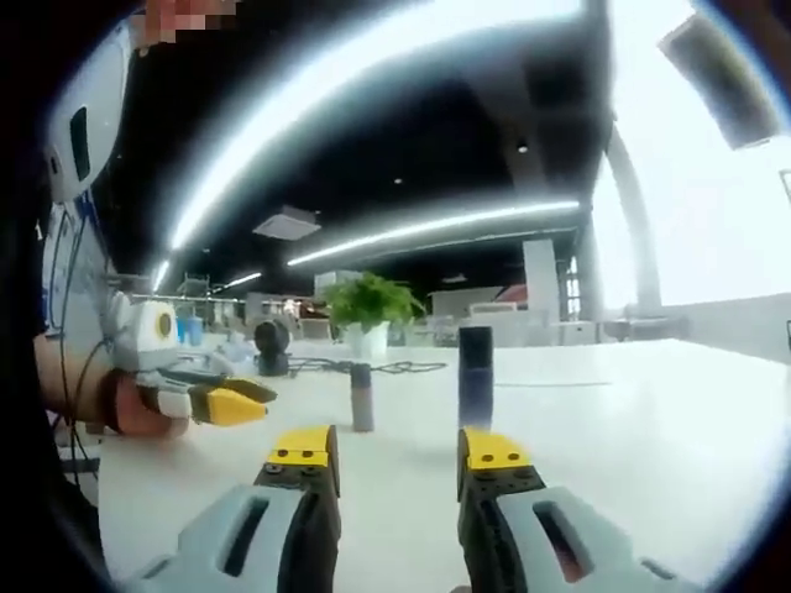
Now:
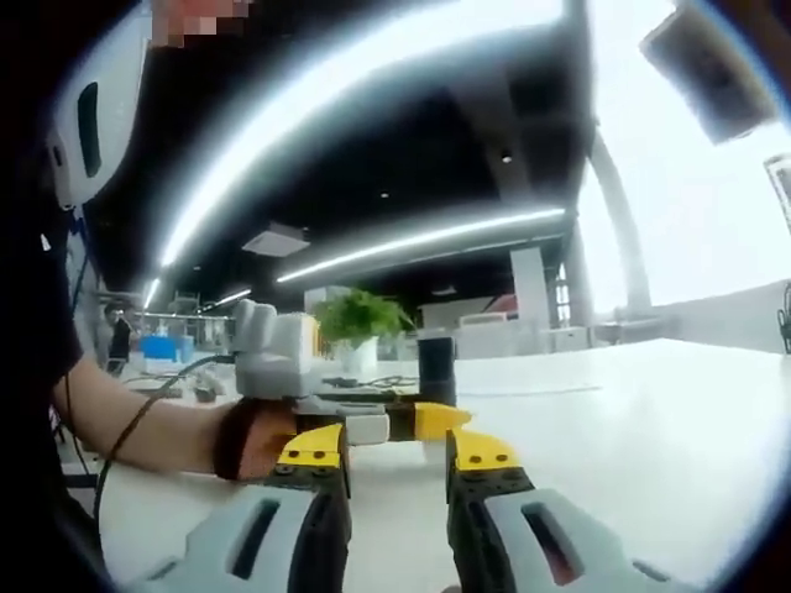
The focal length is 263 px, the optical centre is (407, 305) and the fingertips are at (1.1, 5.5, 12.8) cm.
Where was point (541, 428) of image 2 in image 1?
[550, 420]
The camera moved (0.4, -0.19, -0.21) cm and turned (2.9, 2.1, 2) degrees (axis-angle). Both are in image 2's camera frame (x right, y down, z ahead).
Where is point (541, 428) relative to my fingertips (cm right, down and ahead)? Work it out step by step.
Match in image 1: (550, 420)
Lens distortion: too large to triangulate
Depth ≈ 25.9 cm
Right of the camera ≈ 16.0 cm
Down from the camera ≈ 14.7 cm
From the fingertips = (right, down, depth) − fingertips = (16.0, 14.7, 25.9) − (1.1, 5.5, 12.8) = (14.9, 9.2, 13.1) cm
Would closing now pinch that exact spot? no
